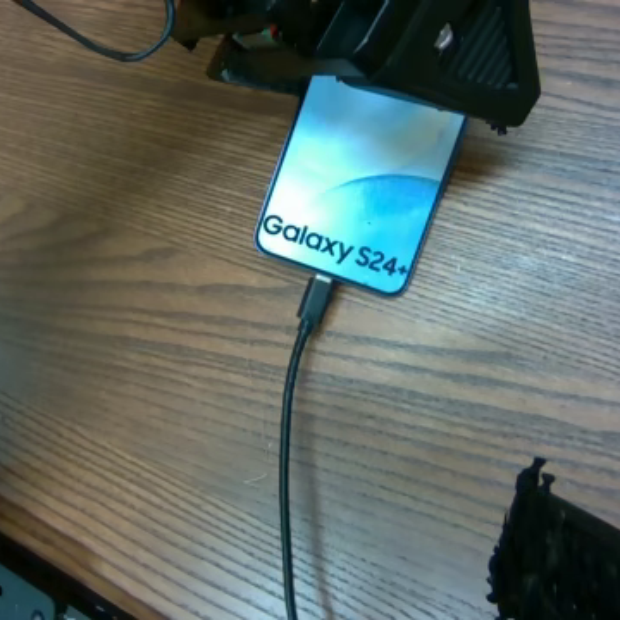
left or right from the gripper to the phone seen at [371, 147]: Right.
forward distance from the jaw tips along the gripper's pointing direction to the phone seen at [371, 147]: 19.3 centimetres.
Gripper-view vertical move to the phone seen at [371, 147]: Up.
